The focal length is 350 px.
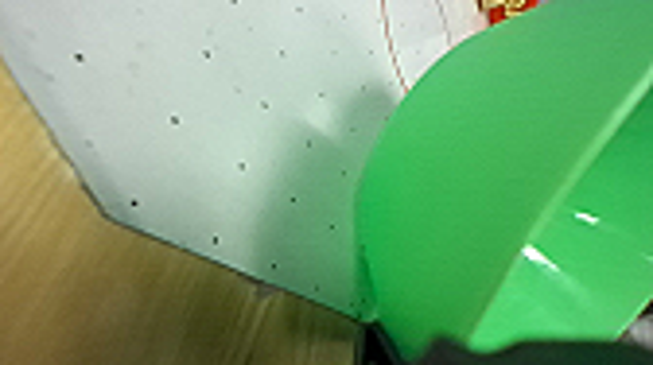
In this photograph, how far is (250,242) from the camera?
10.9cm

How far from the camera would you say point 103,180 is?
0.078 metres

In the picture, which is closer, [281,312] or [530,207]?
[530,207]

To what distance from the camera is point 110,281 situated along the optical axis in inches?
3.06

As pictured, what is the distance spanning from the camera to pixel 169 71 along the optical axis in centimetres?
9.0

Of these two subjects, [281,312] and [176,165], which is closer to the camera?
[176,165]

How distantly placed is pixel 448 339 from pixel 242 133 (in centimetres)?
7.9

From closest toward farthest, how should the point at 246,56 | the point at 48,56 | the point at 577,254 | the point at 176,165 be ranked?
the point at 48,56 → the point at 176,165 → the point at 246,56 → the point at 577,254

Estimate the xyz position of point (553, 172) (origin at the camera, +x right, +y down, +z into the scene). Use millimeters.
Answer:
(50, -2, 78)

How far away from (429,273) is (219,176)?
6.6 centimetres

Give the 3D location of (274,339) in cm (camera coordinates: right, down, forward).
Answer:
(-1.7, 5.2, 11.5)

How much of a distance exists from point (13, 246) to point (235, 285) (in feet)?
0.177

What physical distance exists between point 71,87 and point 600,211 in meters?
0.235

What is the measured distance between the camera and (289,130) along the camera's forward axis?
0.125 m

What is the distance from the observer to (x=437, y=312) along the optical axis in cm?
9.7

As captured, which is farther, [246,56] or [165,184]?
[246,56]

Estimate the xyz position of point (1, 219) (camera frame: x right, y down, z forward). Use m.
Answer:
(-0.064, 0.007, 0.069)

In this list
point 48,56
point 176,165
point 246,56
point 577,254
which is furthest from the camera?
point 577,254

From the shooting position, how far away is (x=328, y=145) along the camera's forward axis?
13.9cm

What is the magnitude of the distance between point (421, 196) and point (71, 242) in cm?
9.0

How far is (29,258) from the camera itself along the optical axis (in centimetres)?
6.5

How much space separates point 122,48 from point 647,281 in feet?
0.809

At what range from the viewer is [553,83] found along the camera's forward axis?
3.51 inches
